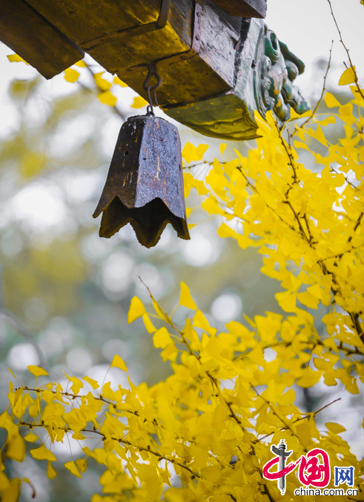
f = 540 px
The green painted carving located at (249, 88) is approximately 8.4 inches in width.
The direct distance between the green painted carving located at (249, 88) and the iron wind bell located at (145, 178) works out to 10.5 inches.
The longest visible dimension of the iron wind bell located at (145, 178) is 10.5 inches.
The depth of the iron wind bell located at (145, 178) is 31.6 inches.
